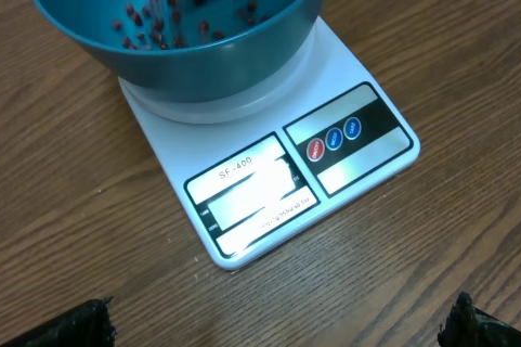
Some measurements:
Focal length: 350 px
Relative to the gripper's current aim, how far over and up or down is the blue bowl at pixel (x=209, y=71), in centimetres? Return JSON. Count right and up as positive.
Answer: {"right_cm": -3.6, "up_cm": 5.1}
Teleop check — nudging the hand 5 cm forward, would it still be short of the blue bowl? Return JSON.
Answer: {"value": true}
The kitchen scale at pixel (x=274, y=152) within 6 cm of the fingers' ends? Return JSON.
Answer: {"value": false}
